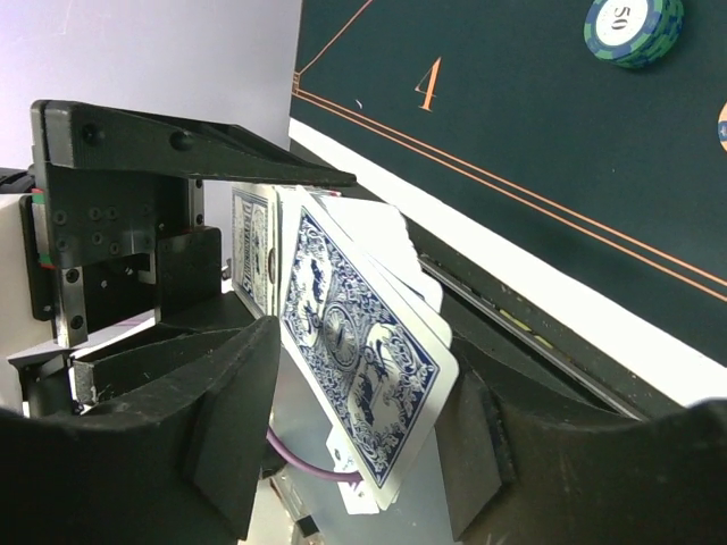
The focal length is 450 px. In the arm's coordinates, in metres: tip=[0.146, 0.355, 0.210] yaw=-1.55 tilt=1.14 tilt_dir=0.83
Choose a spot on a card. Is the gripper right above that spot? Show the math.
Card: pixel (379, 371)
Where the gripper would land: (352, 327)
Error right in the picture ~ 0.026 m
Error up in the picture ~ -0.005 m
Picture right, in the arm's axes = (cos(yaw), sin(yaw)) = (cos(-1.55), sin(-1.55)) = (0.021, -1.000)
Picture up, in the arm's axes = (-sin(yaw), cos(yaw)) = (1.000, 0.021)
Move = error right * picture right + error up * picture up = 0.026 * (0.021, -1.000) + (-0.005) * (1.000, 0.021) = (-0.004, -0.026) m
New position = tip + move = (0.146, 0.355) + (-0.004, -0.026) = (0.142, 0.329) m
Length of the move = sqrt((-0.004)**2 + (-0.026)**2) = 0.026 m
Lined up (within 0.02 m)? 0.026 >= 0.02, so no
